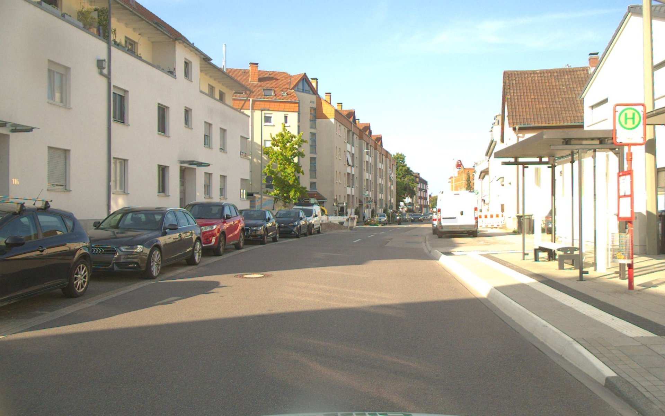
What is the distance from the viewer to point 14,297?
25.1ft

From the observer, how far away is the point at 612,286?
360 inches

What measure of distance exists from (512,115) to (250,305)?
2885 centimetres

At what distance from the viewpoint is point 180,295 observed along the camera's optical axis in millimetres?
9709

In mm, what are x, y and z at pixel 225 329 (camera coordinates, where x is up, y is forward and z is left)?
(-1465, 6903, 1386)

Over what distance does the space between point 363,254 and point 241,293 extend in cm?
883

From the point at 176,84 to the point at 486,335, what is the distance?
80.4 ft

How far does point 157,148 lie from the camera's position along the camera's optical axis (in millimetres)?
25887

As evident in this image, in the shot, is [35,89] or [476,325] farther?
[35,89]

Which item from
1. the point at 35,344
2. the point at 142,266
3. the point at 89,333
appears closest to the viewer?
the point at 35,344

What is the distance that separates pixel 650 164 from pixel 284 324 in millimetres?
10958

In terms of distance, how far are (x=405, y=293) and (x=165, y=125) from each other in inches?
795

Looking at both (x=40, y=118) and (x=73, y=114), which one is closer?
(x=40, y=118)

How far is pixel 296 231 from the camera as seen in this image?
28.9 m

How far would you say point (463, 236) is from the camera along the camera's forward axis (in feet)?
96.0

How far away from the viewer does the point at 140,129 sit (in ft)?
80.1

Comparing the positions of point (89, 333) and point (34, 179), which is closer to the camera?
point (89, 333)

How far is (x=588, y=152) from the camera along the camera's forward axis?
10.1 metres

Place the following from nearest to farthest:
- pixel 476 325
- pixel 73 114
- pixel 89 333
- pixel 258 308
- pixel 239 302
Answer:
pixel 89 333
pixel 476 325
pixel 258 308
pixel 239 302
pixel 73 114

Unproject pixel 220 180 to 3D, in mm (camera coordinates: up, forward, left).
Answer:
(1382, 33920, 7114)

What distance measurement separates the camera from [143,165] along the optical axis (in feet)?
81.0

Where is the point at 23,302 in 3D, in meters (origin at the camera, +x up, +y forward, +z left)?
(-1.37, 8.22, 4.62)

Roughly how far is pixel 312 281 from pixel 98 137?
13736 mm
